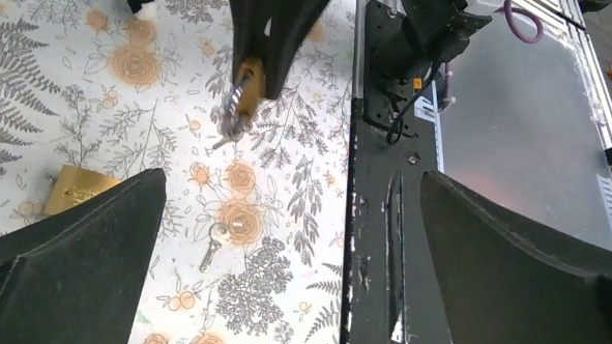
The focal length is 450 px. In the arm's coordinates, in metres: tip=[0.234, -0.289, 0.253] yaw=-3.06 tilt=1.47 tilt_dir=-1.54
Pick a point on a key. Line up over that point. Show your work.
Key: pixel (219, 232)
Spot straight below the gripper: (153, 305)
Offset right in the picture: about 0.043 m
Offset up in the picture: about 0.063 m
Picture right, in the arm's axes = (cos(yaw), sin(yaw)) = (cos(-3.06), sin(-3.06)) = (-0.997, -0.082)
Picture up, in the arm's axes = (-sin(yaw), cos(yaw)) = (0.082, -0.997)
Move = offset right * picture right + offset up * picture up = 0.043 * (-0.997, -0.082) + 0.063 * (0.082, -0.997) = (-0.038, -0.066) m
Target = tip + move = (0.234, -0.289) + (-0.038, -0.066) = (0.196, -0.355) m
Length of the move = sqrt((-0.038)^2 + (-0.066)^2) = 0.076 m
Lined up to begin with (within 0.02 m)? 0.076 >= 0.02, so no
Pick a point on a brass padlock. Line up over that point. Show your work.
Brass padlock: pixel (82, 183)
Spot straight below the gripper: (153, 305)
Offset right in the picture: about -0.070 m
Offset up in the picture: about 0.074 m
Picture right, in the arm's axes = (cos(yaw), sin(yaw)) = (cos(-3.06), sin(-3.06)) = (-0.997, -0.082)
Picture up, in the arm's axes = (-sin(yaw), cos(yaw)) = (0.082, -0.997)
Move = offset right * picture right + offset up * picture up = -0.070 * (-0.997, -0.082) + 0.074 * (0.082, -0.997) = (0.076, -0.068) m
Target = tip + move = (0.234, -0.289) + (0.076, -0.068) = (0.310, -0.357) m
Length of the move = sqrt(0.076^2 + (-0.068)^2) = 0.102 m
Lined up to begin with (within 0.02 m)? 0.102 >= 0.02, so no
